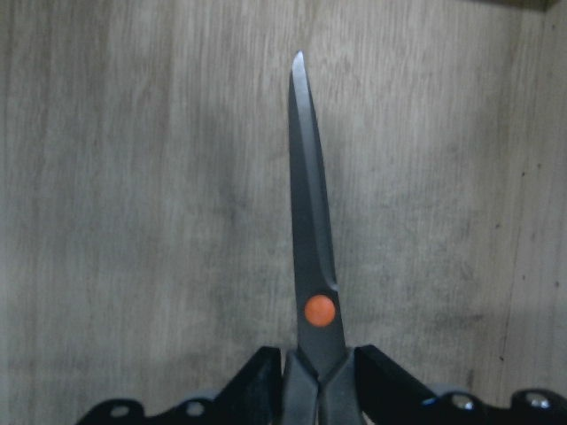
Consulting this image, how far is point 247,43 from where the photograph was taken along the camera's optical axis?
154 mm

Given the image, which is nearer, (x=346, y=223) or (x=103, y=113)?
(x=103, y=113)

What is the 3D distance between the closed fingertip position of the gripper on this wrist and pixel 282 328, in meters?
0.02

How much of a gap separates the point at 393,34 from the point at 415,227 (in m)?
0.08

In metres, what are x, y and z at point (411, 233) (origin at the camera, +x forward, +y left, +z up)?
(0.175, -0.054, -0.008)

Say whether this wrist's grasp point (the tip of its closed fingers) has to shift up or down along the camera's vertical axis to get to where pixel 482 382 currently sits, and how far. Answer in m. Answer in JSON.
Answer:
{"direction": "down", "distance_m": 0.020}

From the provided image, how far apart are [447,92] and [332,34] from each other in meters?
0.05

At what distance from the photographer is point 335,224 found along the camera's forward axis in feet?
0.55

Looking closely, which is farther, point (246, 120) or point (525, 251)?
point (525, 251)

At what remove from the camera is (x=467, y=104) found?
0.17 m

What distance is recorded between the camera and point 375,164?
16.8cm

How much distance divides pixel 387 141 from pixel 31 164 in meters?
0.14

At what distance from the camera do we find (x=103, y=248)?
0.15 metres

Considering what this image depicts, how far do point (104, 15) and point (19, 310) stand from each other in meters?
0.11

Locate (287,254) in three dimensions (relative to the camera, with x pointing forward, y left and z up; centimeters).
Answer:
(16.6, -0.1, -1.6)

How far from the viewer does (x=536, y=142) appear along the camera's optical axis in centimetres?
17.7

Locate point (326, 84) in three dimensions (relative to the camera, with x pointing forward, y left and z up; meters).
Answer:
(0.161, -0.016, 0.051)

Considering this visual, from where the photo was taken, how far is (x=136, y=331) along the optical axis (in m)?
0.16

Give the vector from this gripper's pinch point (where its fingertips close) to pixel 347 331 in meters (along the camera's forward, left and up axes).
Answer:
(0.014, -0.015, 0.008)

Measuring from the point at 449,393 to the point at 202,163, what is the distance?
111 mm

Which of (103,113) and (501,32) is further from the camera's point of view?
(501,32)

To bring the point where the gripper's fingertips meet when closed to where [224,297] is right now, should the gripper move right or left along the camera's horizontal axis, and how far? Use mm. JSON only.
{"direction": "left", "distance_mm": 36}

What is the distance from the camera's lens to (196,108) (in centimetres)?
15.3

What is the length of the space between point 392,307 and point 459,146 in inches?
2.92

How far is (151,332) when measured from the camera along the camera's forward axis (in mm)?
160
